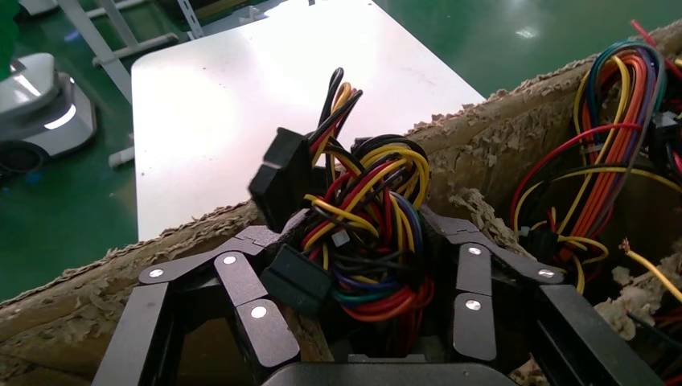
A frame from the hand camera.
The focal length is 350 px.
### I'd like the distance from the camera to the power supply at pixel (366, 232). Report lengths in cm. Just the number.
13.0

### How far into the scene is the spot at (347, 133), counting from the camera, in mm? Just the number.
582

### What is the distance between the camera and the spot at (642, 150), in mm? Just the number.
156

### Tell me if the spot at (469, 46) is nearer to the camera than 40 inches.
No

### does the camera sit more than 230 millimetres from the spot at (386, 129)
Yes

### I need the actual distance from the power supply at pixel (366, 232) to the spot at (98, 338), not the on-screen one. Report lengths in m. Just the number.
0.122

